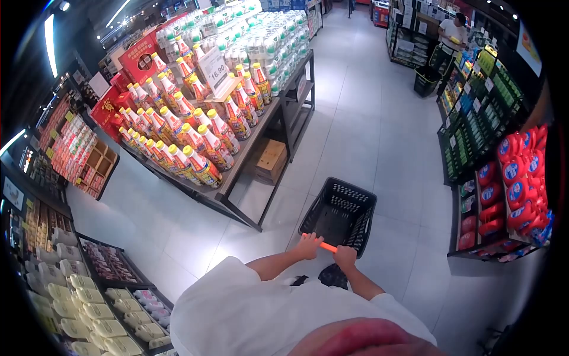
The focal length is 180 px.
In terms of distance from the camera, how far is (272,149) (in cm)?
157.8

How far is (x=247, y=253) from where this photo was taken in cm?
157.4

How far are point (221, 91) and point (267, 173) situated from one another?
881 millimetres

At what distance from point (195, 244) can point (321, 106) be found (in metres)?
2.264

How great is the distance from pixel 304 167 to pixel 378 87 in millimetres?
1637

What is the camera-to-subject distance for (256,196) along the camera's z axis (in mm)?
1762

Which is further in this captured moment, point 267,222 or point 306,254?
point 267,222

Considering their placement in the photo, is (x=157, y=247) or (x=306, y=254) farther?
(x=157, y=247)

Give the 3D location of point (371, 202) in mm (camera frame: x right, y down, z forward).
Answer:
(624, 235, 1114)

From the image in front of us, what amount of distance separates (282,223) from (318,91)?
2.009 metres

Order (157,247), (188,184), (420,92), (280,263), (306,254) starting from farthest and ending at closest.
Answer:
(420,92), (157,247), (188,184), (306,254), (280,263)

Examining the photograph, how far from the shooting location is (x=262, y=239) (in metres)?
1.597

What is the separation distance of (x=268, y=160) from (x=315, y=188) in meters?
0.526

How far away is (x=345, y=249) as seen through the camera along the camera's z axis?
2.049ft

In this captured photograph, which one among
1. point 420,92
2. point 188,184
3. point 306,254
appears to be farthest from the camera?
point 420,92

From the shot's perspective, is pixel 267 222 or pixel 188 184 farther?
pixel 267 222

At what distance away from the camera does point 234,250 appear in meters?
1.571

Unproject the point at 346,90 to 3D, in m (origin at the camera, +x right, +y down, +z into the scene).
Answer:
(0.941, -1.088, 2.313)

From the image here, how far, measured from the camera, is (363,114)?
6.646 ft

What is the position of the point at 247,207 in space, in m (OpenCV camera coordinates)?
(-0.319, 0.401, 1.818)

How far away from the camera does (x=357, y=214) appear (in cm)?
139.2

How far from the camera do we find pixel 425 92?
2.047 m

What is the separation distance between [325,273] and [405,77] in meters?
3.153
